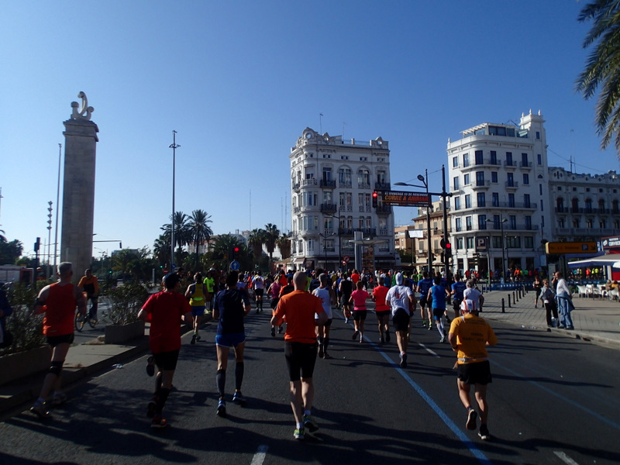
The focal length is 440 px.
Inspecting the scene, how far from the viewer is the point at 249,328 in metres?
15.0

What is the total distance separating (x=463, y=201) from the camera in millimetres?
63344

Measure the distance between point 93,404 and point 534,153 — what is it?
229 feet

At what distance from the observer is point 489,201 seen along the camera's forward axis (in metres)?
61.7

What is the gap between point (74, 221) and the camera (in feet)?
92.4

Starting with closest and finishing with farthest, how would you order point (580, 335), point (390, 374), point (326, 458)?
point (326, 458)
point (390, 374)
point (580, 335)

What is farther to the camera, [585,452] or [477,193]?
[477,193]

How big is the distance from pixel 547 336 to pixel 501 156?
5438 centimetres

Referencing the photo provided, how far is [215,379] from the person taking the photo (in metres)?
8.05

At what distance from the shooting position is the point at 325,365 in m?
9.12

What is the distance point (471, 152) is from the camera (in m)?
62.2

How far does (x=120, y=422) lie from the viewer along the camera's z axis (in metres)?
5.67

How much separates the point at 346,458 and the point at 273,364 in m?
4.76

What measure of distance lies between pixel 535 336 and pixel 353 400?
956 centimetres

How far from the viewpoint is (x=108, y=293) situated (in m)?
11.7

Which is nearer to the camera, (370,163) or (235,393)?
(235,393)

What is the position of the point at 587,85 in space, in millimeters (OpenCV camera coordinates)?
(8873, -4703, 14070)

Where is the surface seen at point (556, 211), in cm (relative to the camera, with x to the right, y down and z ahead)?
(3644, -304, 6506)

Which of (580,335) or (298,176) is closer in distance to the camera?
(580,335)

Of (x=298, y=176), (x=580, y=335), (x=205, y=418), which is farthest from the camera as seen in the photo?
(x=298, y=176)

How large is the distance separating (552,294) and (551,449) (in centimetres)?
1208

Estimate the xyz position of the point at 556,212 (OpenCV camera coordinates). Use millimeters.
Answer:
(36438, -2927, 65062)

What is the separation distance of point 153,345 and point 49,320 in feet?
5.88
